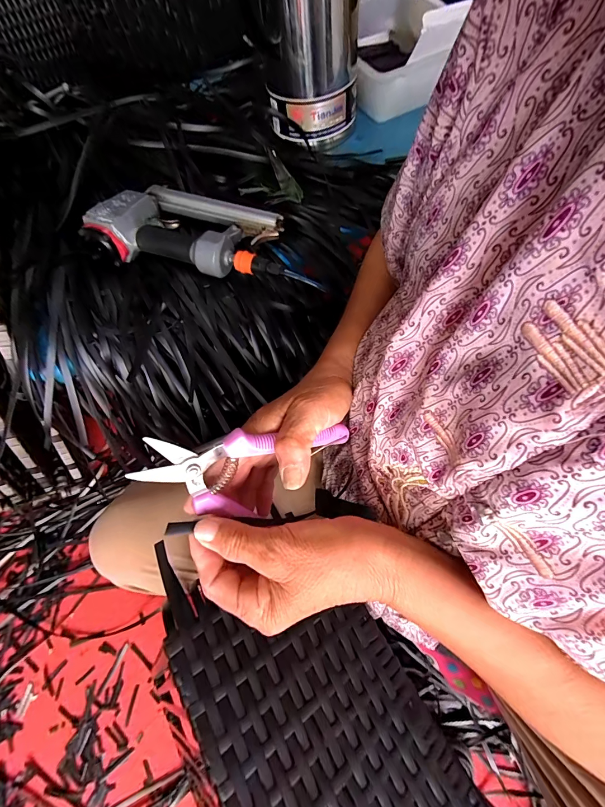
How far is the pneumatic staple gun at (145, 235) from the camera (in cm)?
47.4
